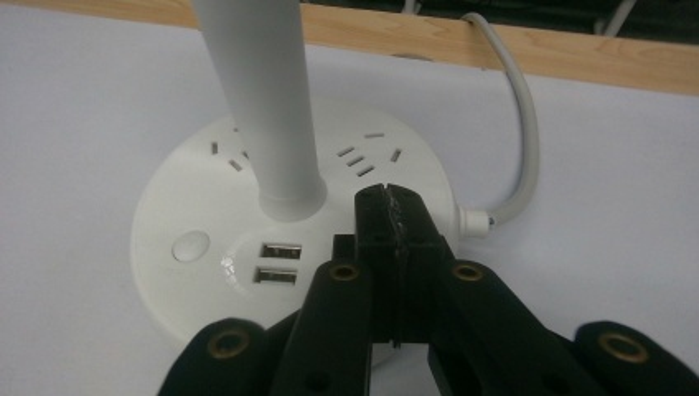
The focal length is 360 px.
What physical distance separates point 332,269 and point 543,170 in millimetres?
143

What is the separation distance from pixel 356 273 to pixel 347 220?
0.05 m

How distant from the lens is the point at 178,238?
121mm

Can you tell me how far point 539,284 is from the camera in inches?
5.48

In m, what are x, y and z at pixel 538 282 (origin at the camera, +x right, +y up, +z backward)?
(0.074, -0.033, -0.140)

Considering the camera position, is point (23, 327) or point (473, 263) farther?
point (23, 327)

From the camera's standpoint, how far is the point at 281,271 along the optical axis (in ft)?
0.37

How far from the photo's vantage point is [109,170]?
0.18 metres

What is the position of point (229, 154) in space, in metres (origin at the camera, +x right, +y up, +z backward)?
(-0.048, 0.017, -0.143)

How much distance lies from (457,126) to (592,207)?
7.5 cm

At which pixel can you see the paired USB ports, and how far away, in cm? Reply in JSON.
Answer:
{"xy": [277, 263], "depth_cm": 11.4}

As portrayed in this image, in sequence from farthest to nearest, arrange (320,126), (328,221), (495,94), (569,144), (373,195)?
1. (495,94)
2. (569,144)
3. (320,126)
4. (328,221)
5. (373,195)

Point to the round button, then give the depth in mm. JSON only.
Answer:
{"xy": [192, 246], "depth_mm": 119}

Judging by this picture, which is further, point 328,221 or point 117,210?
point 117,210

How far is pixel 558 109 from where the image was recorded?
20.1 centimetres

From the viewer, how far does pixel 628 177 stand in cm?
17.0

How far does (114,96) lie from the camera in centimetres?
21.8

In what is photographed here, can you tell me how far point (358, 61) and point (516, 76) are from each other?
0.10 m

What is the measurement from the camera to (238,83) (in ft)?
0.28
